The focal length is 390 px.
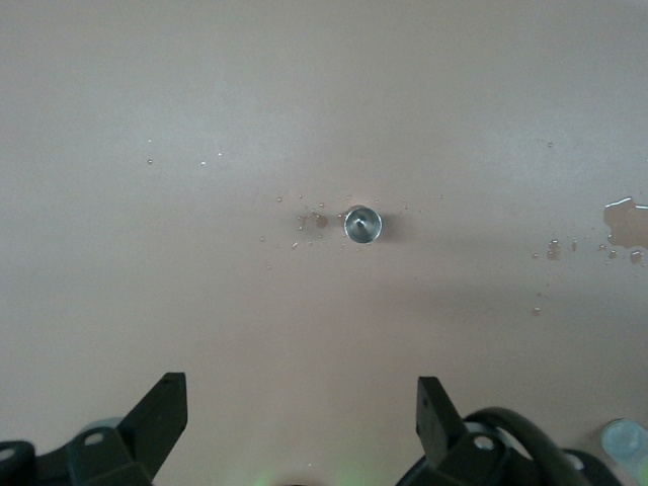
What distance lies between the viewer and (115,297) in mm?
665

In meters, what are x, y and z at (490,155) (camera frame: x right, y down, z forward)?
(0.253, -0.143, 0.606)

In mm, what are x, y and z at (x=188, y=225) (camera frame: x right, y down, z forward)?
(-226, -36, 640)

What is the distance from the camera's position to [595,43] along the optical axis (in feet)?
1.884

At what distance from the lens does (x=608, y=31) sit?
57.1 centimetres

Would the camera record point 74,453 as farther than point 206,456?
No

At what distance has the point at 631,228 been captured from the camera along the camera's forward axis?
2.022 feet

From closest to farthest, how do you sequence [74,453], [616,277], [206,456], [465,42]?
1. [74,453]
2. [465,42]
3. [616,277]
4. [206,456]

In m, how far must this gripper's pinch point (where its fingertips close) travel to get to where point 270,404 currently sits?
0.571

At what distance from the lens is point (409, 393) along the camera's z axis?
26.54 inches

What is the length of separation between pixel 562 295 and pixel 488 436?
2.038 ft

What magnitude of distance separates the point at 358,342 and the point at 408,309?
0.330 ft

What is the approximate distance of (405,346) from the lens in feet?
2.168

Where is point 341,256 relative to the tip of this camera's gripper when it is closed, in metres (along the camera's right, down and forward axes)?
(0.034, -0.047, 0.475)

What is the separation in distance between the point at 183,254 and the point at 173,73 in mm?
285

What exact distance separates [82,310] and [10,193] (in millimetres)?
223

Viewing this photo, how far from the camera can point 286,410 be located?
2.256ft

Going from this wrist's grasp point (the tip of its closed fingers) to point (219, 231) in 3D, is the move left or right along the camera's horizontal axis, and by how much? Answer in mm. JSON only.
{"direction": "left", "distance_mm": 166}

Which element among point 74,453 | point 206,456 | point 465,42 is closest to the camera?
point 74,453

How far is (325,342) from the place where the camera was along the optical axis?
0.664m

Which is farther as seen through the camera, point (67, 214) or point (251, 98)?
point (67, 214)

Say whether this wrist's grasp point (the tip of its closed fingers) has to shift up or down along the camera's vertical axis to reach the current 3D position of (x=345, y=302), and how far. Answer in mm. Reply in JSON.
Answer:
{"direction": "down", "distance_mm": 29}

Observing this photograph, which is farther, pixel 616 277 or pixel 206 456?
pixel 206 456

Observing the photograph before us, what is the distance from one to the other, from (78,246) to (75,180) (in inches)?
4.29

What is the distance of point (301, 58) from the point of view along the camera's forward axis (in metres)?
0.592

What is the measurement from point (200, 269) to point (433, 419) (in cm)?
57.7

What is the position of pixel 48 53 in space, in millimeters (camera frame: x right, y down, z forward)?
(-432, -301, 604)
